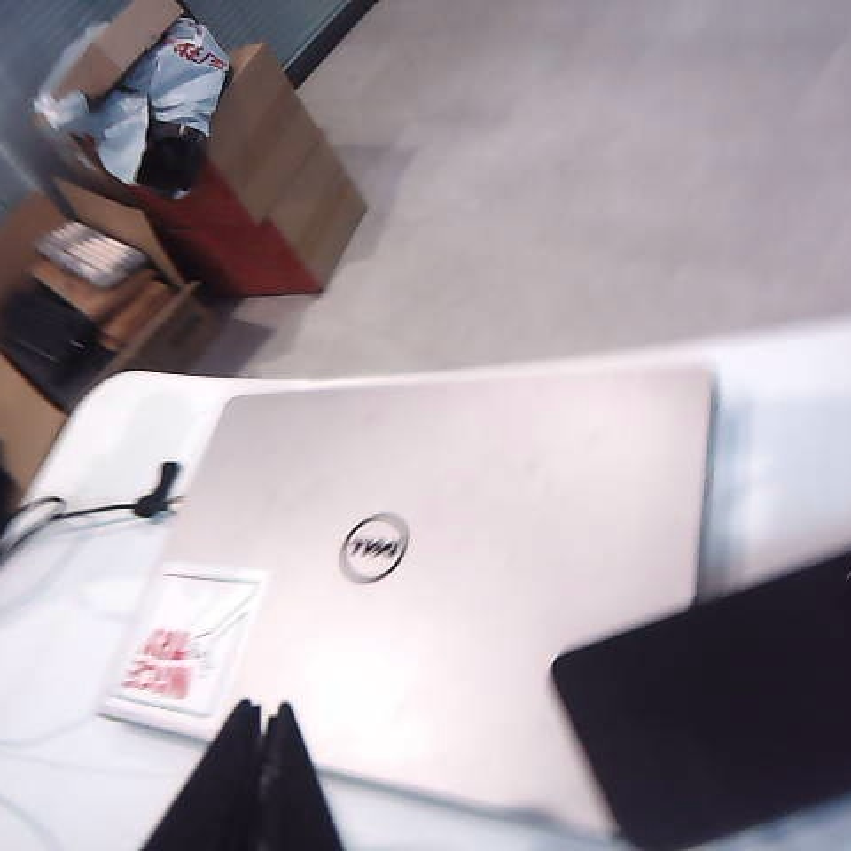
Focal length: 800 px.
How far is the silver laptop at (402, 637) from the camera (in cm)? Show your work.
Physical size ≈ 22.1 cm
Endpoints: (368, 779), (466, 378)
Size in pixels = √((466 − 368)² + (779 − 378)²) = 413 px
Distance = focal length × physical size / size in pixels = 800 × 22.1 / 413 = 42.8 cm
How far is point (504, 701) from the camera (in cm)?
34.7
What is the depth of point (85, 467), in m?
0.66
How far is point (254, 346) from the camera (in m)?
1.83
